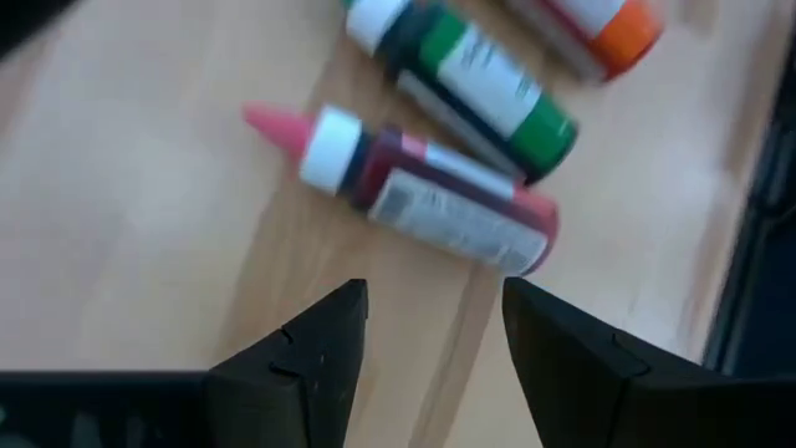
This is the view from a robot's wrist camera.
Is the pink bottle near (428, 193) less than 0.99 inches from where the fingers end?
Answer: No.
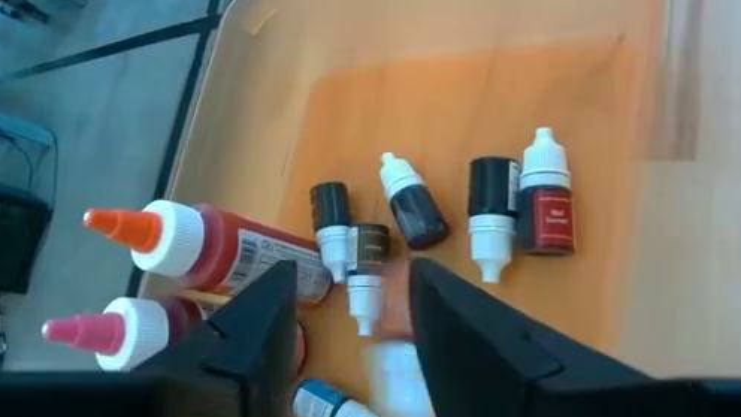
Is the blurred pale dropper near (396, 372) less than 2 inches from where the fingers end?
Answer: No.
